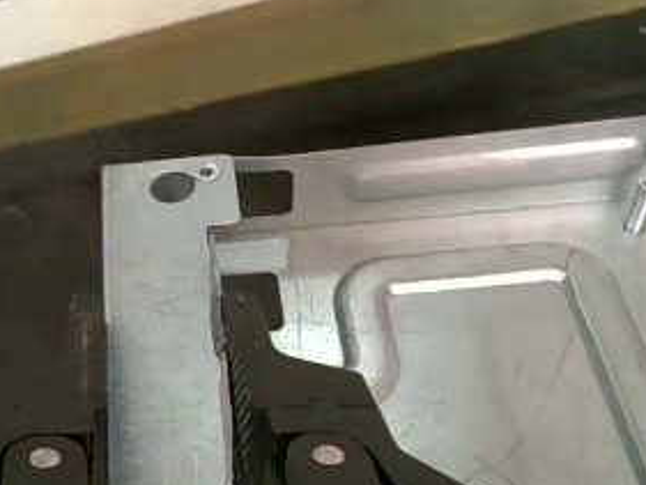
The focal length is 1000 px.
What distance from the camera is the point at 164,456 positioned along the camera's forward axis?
147 millimetres

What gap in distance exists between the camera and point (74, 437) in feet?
0.40

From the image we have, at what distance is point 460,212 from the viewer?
22.5 cm

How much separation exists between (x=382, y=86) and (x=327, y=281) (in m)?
0.12

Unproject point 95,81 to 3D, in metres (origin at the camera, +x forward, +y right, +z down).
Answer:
(0.337, -0.078, -0.055)

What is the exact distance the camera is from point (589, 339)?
0.21 m

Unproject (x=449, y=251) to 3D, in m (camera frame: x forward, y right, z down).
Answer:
(0.220, 0.025, 0.002)

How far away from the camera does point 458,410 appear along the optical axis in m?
0.20

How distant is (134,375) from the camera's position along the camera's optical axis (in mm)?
158

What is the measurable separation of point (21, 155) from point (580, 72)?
17.5 centimetres

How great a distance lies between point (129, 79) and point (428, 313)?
17.0 centimetres

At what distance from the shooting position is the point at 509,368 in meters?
0.20

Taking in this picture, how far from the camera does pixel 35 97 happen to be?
34.0 cm

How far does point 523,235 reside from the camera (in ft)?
0.73

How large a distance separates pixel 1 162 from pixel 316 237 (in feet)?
0.52

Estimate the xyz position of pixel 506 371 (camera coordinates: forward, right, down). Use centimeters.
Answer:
(20.4, 3.4, 2.5)

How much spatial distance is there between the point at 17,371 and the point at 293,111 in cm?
11.8
